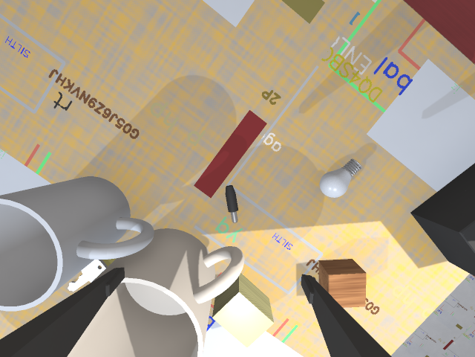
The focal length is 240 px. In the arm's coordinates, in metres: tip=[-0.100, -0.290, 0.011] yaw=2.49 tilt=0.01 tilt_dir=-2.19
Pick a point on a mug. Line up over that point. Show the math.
Mug: pixel (70, 232)
Going straight down, the gripper lands at: (223, 217)
Error right in the image: about -0.090 m
Error up in the image: about 0.012 m (measured parallel to the ground, though from here the point appears below the landing spot)
Image right, in the arm's axes = (cos(yaw), sin(yaw)) = (cos(2.49), sin(2.49)) = (-0.795, 0.606)
Image up, in the arm's axes = (-sin(yaw), cos(yaw)) = (-0.606, -0.795)
Move = error right * image right + error up * image up = -0.090 * (-0.795, 0.606) + 0.012 * (-0.606, -0.795) = (0.064, -0.064) m
New position = tip + move = (-0.100, -0.290) + (0.064, -0.064) = (-0.036, -0.354) m
Length of the move = sqrt(0.064^2 + (-0.064)^2) = 0.091 m
Lined up before the move (within 0.02 m)? 0.091 >= 0.02, so no
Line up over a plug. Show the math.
Plug: pixel (231, 202)
Going straight down, the gripper lands at: (223, 217)
Error right in the image: about 0.007 m
Error up in the image: about 0.017 m
Image right, in the arm's axes = (cos(yaw), sin(yaw)) = (cos(2.49), sin(2.49)) = (-0.795, 0.606)
Image up, in the arm's axes = (-sin(yaw), cos(yaw)) = (-0.606, -0.795)
Move = error right * image right + error up * image up = 0.007 * (-0.795, 0.606) + 0.017 * (-0.606, -0.795) = (-0.016, -0.009) m
New position = tip + move = (-0.100, -0.290) + (-0.016, -0.009) = (-0.116, -0.299) m
Length of the move = sqrt((-0.016)^2 + (-0.009)^2) = 0.018 m
Lined up before the move (within 0.02 m)? 0.018 < 0.02, so yes
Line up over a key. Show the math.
Key: pixel (88, 274)
Going straight down, the gripper lands at: (223, 217)
Error right in the image: about -0.128 m
Error up in the image: about -0.060 m
Image right, in the arm's axes = (cos(yaw), sin(yaw)) = (cos(2.49), sin(2.49)) = (-0.795, 0.606)
Image up, in the arm's axes = (-sin(yaw), cos(yaw)) = (-0.606, -0.795)
Move = error right * image right + error up * image up = -0.128 * (-0.795, 0.606) + (-0.060) * (-0.606, -0.795) = (0.138, -0.030) m
New position = tip + move = (-0.100, -0.290) + (0.138, -0.030) = (0.038, -0.320) m
Length of the move = sqrt(0.138^2 + (-0.030)^2) = 0.141 m
Lined up before the move (within 0.02 m)? 0.141 >= 0.02, so no
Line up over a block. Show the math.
Block: pixel (243, 311)
Going straight down, the gripper lands at: (223, 217)
Error right in the image: about 0.021 m
Error up in the image: about -0.071 m
Image right, in the arm's axes = (cos(yaw), sin(yaw)) = (cos(2.49), sin(2.49)) = (-0.795, 0.606)
Image up, in the arm's axes = (-sin(yaw), cos(yaw)) = (-0.606, -0.795)
Move = error right * image right + error up * image up = 0.021 * (-0.795, 0.606) + (-0.071) * (-0.606, -0.795) = (0.026, 0.069) m
New position = tip + move = (-0.100, -0.290) + (0.026, 0.069) = (-0.074, -0.221) m
Length of the move = sqrt(0.026^2 + 0.069^2) = 0.074 m
Lined up before the move (within 0.02 m)? 0.074 >= 0.02, so no
